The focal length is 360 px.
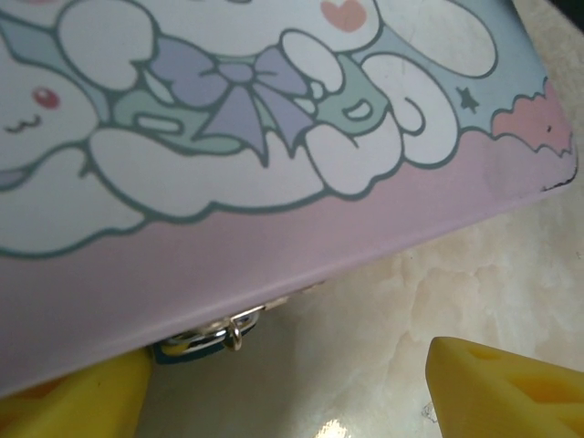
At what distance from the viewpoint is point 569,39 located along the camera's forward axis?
0.309 meters

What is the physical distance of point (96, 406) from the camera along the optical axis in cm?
7.0

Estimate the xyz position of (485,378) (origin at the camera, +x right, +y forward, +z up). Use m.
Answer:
(0.039, 0.069, -0.030)

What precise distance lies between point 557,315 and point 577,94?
198 mm

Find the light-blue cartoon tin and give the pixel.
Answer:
(274,137)

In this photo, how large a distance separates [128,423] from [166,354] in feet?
0.056

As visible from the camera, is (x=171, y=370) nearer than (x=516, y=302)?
Yes

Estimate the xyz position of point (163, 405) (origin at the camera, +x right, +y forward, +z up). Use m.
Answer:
(-0.033, 0.097, -0.050)

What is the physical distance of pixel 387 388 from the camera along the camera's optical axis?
0.130 meters

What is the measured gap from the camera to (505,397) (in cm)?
6.3

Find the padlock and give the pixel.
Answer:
[187,345]

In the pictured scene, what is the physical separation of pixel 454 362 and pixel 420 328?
0.219ft

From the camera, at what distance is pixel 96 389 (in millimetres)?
70

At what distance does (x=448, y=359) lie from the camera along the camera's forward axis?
3.28 inches

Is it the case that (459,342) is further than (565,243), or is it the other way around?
(565,243)

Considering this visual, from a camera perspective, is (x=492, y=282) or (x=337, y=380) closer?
(x=337, y=380)

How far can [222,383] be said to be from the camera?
0.105m

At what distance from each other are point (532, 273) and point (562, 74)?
0.193 m

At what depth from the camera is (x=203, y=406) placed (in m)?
0.101
